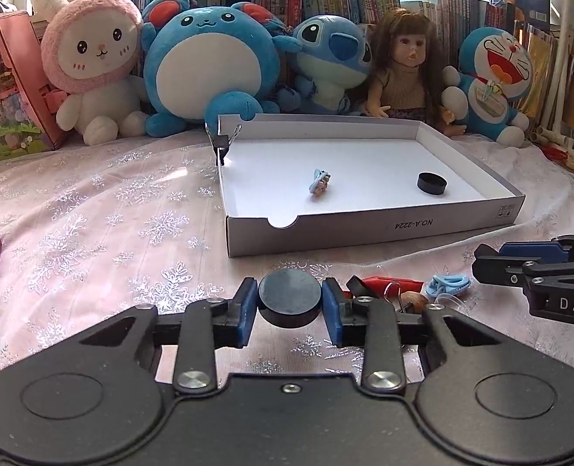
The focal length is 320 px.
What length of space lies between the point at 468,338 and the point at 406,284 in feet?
0.40

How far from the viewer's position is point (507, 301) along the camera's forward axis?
201 mm

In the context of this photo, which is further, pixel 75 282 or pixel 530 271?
pixel 75 282

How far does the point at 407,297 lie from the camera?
19.1 cm

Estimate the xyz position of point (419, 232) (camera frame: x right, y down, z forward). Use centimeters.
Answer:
(11.1, 0.1, 25.7)

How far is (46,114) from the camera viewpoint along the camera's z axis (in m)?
0.38

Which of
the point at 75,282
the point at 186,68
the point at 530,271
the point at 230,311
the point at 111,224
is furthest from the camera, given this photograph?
the point at 186,68

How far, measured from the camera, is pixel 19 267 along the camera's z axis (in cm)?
19.5

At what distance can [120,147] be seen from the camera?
0.40 meters

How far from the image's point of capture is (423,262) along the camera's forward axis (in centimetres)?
23.6

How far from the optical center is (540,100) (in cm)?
57.9

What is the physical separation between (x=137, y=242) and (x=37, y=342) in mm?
115

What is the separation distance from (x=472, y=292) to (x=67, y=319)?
11.10 inches

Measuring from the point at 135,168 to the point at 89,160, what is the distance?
0.10 m

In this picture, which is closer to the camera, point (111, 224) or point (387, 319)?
point (387, 319)

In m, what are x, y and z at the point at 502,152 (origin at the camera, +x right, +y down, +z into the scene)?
(0.376, -0.134, 0.461)

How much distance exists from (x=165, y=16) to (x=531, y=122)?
2.745 feet

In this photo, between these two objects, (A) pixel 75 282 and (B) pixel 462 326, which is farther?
(A) pixel 75 282

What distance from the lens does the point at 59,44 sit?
0.986 ft

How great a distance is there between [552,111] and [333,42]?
0.63m

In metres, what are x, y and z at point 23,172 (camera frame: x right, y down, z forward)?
(-0.357, -0.073, 0.326)

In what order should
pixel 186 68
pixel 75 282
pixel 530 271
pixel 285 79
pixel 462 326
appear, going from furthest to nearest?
pixel 285 79, pixel 186 68, pixel 75 282, pixel 530 271, pixel 462 326

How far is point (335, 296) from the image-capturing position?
12.2 cm
